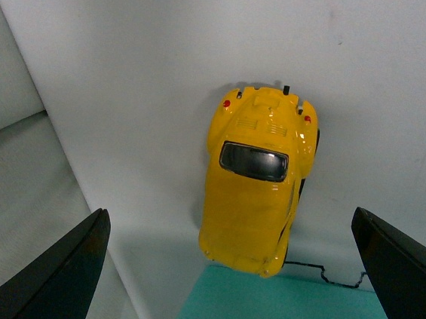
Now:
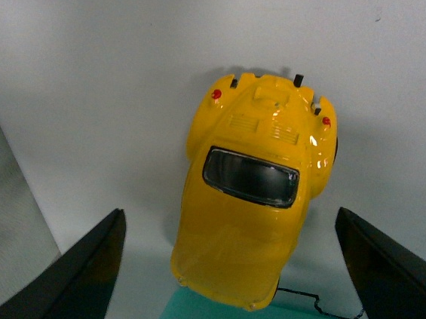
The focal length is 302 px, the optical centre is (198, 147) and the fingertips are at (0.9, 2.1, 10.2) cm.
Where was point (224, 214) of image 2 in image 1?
[237, 190]
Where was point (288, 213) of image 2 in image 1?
[282, 185]
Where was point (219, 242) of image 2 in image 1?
[234, 212]
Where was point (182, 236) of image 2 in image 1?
[206, 211]
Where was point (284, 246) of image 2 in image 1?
[282, 211]
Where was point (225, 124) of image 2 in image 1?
[233, 124]
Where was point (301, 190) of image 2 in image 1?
[291, 169]
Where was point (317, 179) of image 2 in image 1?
[304, 162]
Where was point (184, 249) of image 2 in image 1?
[209, 223]
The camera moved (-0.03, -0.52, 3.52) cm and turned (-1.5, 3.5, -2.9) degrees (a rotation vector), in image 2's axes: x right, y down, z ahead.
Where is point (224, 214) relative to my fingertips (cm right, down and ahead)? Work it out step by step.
In image 1: (237, 190)
Lens distortion: small
Without the rotation = (237, 190) rotated by (1.5, -3.5, 2.9) degrees = (216, 183)
Parallax in y = 183 - 214 = -31 px
Pixels from centre = 183 - 147 = 36 px
Depth = (focal length * move down - pixels from centre * move ahead) / parallax = (302 * (-0.52) - 36 * 3.52) / (-31) = (-157.04 - 126.72) / (-31) = -283.76 / (-31) = 9.2 cm
Right of the camera = (x - centre x) * depth / focal length = (224 - 198) * 9.2 / 302 = 0.8 cm
Down from the camera = (y - centre y) * depth / focal length = (214 - 147) * 9.2 / 302 = 2.0 cm
From the fingertips = (right, down, depth) - fingertips = (0.8, 2.0, 9.2) - (0.9, 2.1, 10.2) = (-0.1, -0.1, -1.0) cm
Between the fingers? yes
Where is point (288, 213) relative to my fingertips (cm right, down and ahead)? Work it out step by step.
In image 1: (282, 185)
Lens distortion: small
Without the rotation = (282, 185) rotated by (1.5, -3.5, 2.9) degrees = (260, 180)
Parallax in y = 180 - 213 = -33 px
Pixels from centre = 180 - 147 = 33 px
Depth = (focal length * move down - pixels from centre * move ahead) / parallax = (302 * (-0.52) - 33 * 3.52) / (-33) = (-157.04 - 116.16) / (-33) = -273.2 / (-33) = 8.3 cm
Right of the camera = (x - centre x) * depth / focal length = (288 - 198) * 8.3 / 302 = 2.5 cm
Down from the camera = (y - centre y) * depth / focal length = (213 - 147) * 8.3 / 302 = 1.8 cm
From the fingertips = (right, down, depth) - fingertips = (2.5, 1.8, 8.3) - (0.9, 2.1, 10.2) = (1.6, -0.3, -1.9) cm
Between the fingers? maybe
